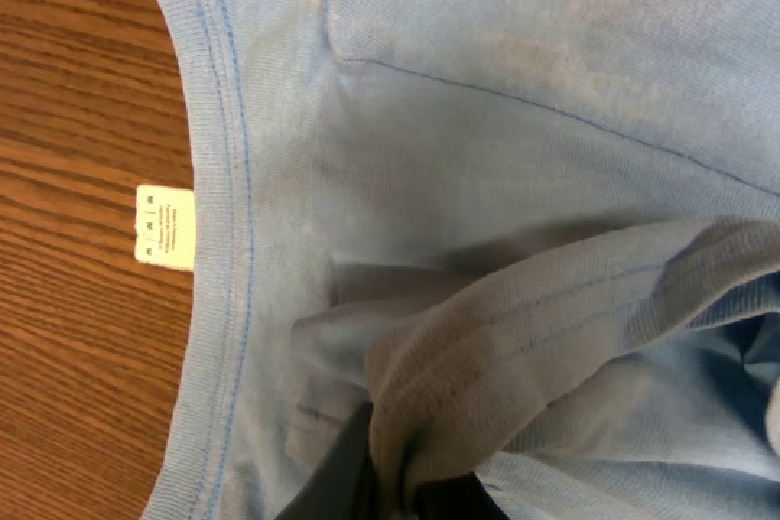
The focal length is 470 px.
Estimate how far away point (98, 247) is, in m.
0.16
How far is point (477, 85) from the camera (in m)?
0.13
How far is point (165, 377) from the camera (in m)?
0.16
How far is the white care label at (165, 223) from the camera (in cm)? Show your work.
Physical size ≈ 2.6 cm
Edge pixels: (164, 265), (167, 187)
Size in the image = √((167 − 164)² + (265 − 187)²) = 78 px
Depth = focal length × physical size ÷ size in the image = 470 × 2.6 ÷ 78 = 15.7 cm
